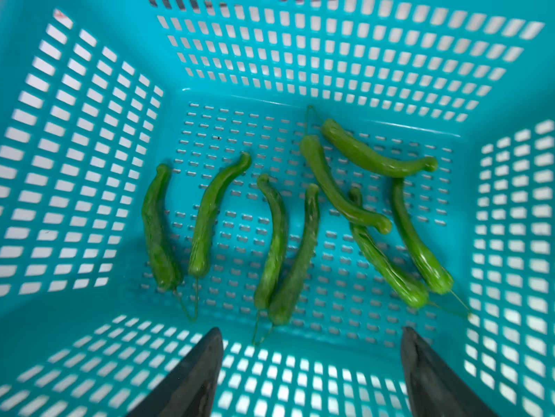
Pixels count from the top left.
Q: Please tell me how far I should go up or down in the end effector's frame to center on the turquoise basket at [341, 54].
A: up 0.10 m
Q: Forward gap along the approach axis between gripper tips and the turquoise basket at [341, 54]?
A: 0.14 m
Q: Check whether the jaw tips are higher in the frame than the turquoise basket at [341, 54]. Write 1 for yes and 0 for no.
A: 0
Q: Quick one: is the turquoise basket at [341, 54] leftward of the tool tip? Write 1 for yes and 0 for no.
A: 0
